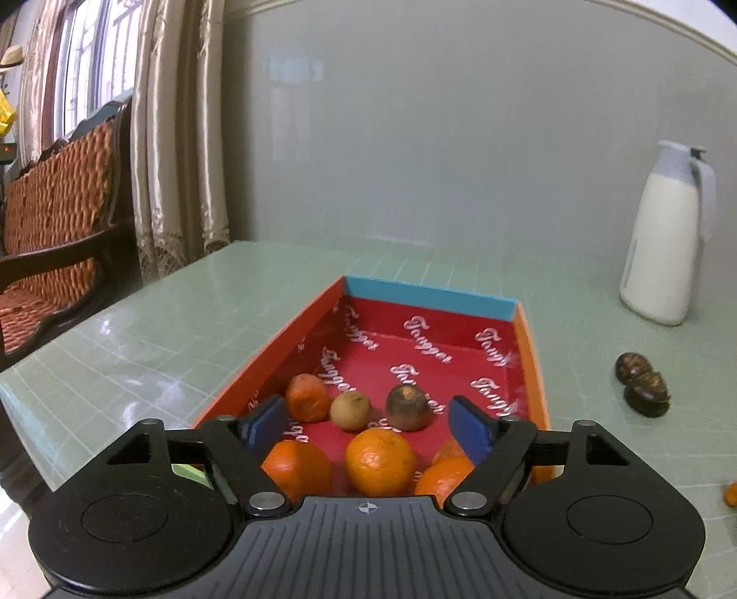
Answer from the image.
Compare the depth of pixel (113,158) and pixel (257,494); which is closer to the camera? pixel (257,494)
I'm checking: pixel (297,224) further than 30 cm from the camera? yep
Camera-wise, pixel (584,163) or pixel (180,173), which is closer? pixel (584,163)
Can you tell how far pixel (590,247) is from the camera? 49.7 cm
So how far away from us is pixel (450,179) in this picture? 54.4 cm
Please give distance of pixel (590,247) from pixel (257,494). 61.7 cm
